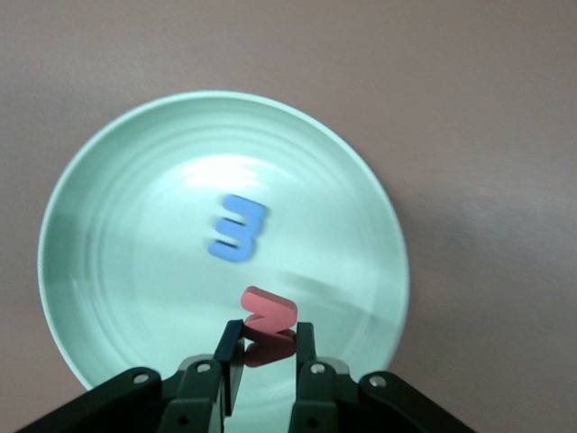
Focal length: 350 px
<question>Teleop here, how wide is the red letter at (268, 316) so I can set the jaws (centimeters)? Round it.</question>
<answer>2 cm</answer>
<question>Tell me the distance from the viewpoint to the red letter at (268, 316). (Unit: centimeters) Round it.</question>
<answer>15 cm</answer>
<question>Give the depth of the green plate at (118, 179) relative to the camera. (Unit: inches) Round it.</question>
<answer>8 in</answer>
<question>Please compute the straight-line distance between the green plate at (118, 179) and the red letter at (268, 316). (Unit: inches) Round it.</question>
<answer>5 in</answer>
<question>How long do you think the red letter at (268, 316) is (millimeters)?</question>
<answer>31 mm</answer>
